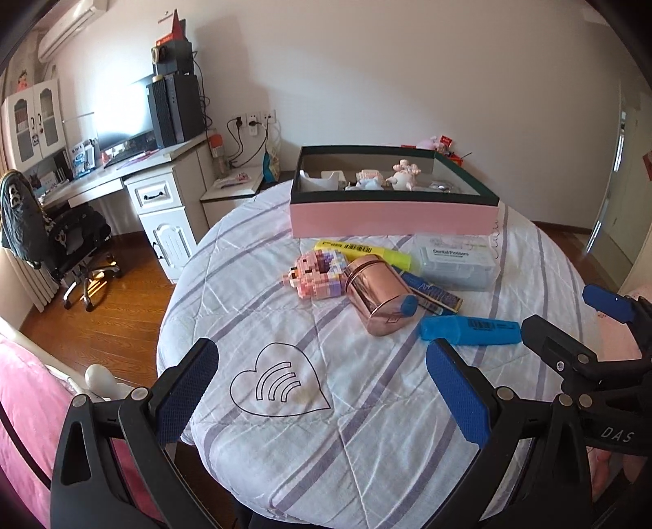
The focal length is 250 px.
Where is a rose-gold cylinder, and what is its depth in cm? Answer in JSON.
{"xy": [386, 305], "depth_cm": 17.3}
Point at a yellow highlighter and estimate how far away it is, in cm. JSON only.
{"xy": [351, 250], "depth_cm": 25.8}
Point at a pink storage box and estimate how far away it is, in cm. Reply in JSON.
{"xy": [467, 210], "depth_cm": 27.9}
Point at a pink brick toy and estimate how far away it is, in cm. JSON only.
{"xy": [316, 274], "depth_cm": 22.2}
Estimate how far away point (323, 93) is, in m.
1.148
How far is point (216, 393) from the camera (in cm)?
15.5
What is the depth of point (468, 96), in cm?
109.0
